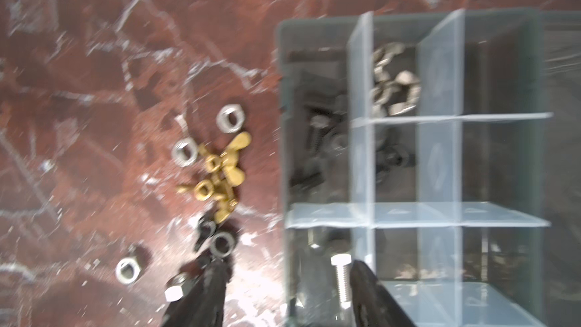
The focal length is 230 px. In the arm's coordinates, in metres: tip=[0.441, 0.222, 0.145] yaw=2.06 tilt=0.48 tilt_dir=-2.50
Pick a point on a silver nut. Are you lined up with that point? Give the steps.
Silver nut: pixel (232, 109)
Where the gripper would land: (293, 196)
Error right in the picture ≈ -0.058 m
Error up in the picture ≈ 0.081 m
Picture right, in the arm's axes = (cos(yaw), sin(yaw)) = (cos(2.06), sin(2.06)) = (-0.470, 0.883)
Picture up, in the arm's axes = (-sin(yaw), cos(yaw)) = (-0.883, -0.470)
Move = error right * picture right + error up * picture up = -0.058 * (-0.470, 0.883) + 0.081 * (-0.883, -0.470) = (-0.044, -0.089) m
Target = tip + move = (0.441, 0.222) + (-0.044, -0.089) = (0.397, 0.133) m
Length of the move = sqrt((-0.044)^2 + (-0.089)^2) = 0.099 m
Lined up (within 0.02 m)? 0.099 >= 0.02, so no
